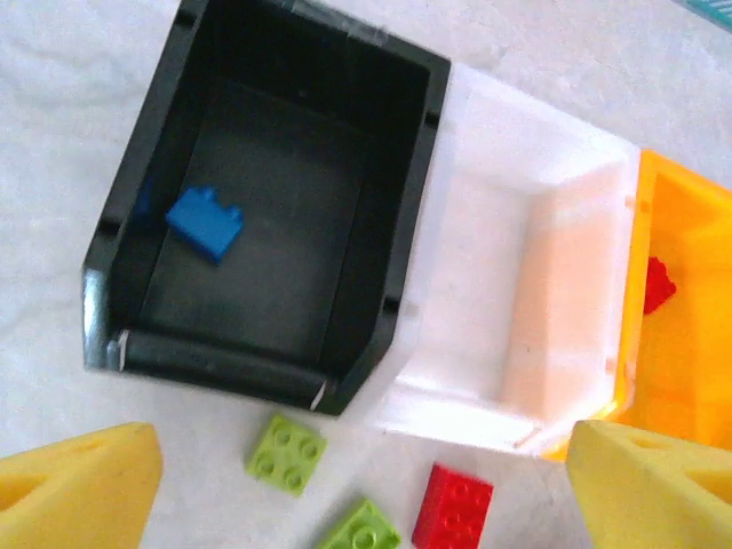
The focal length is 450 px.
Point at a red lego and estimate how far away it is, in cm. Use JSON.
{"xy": [654, 287], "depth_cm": 31.6}
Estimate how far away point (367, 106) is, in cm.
24.7
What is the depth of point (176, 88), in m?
0.176
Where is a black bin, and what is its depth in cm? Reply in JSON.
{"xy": [389, 172], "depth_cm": 23.7}
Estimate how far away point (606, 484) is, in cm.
8.0
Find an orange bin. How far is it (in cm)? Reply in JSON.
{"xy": [686, 379], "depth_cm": 31.0}
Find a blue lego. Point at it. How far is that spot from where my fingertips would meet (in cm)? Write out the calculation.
Where the fingertips would meet: pixel (363, 445), depth ≈ 9.3 cm
Blue lego: pixel (207, 221), depth ≈ 21.5 cm
Forward = object depth - fingertip depth = 21.5 - 9.3 = 12.2 cm
Right of the fingertips ≈ -7.4 cm
Down from the fingertips ≈ -6.1 cm
Distance = sqrt(forward^2 + right^2 + down^2) = sqrt(12.2^2 + (-7.4)^2 + (-6.1)^2) = 15.5 cm
